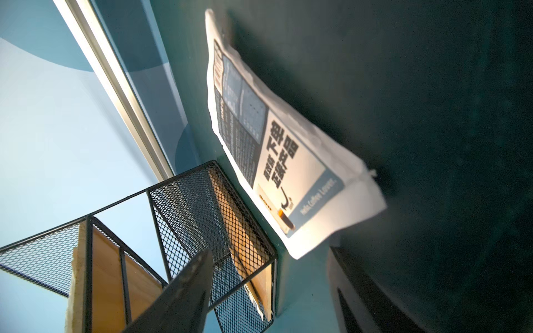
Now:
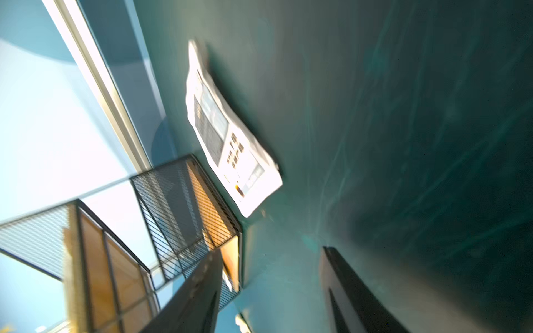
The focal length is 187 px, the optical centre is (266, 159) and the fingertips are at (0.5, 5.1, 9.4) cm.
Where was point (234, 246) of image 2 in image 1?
[267, 274]
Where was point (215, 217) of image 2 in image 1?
[242, 235]
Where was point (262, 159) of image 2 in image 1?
[336, 161]
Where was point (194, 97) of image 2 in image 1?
[214, 89]
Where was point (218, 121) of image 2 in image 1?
[249, 112]
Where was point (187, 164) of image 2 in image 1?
[209, 173]
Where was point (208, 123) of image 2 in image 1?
[234, 122]
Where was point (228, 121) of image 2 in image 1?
[265, 104]
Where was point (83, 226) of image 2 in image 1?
[93, 245]
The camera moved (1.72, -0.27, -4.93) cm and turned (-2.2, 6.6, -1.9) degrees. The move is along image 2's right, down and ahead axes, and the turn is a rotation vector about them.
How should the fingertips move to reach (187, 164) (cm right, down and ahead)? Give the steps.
In image 1: (209, 173)
Lens distortion: small
With the camera's turn undone = (209, 173) rotated by (2.2, -6.6, 1.9) degrees = (184, 164)
Parallax in x = 184 - 187 = -3 px, too small to triangulate
Estimated depth ≈ 30.5 cm
Right of the camera = (x - centre x) × depth / focal length = (187 - 266) × 30.5 / 187 = -12.9 cm
Down from the camera = (y - centre y) × depth / focal length = (164 - 159) × 30.5 / 187 = 0.8 cm
Offset = (right, down, depth) - fingertips = (-12.9, 0.8, 30.5) - (0.5, 5.1, 9.4) = (-13.4, -4.3, 21.1) cm
Between the fingers? no
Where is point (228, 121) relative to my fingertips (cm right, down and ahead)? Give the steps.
In image 1: (265, 104)
Lens distortion: small
With the camera's turn undone = (265, 104) rotated by (2.2, -6.6, 1.9) degrees = (245, 95)
Parallax in y = 95 - 121 = -26 px
Pixels from centre = 95 - 159 = -64 px
Depth = (focal length × move down - pixels from centre × move ahead) / parallax = (187 × (-0.27) - (-64) × (-4.93)) / (-26) = (-50.49 - 315.52) / (-26) = -366.01 / (-26) = 14.1 cm
Right of the camera ≈ -2.9 cm
Down from the camera ≈ -2.6 cm
Offset = (right, down, depth) - fingertips = (-2.9, -2.6, 14.1) - (0.5, 5.1, 9.4) = (-3.4, -7.7, 4.7) cm
Between the fingers? no
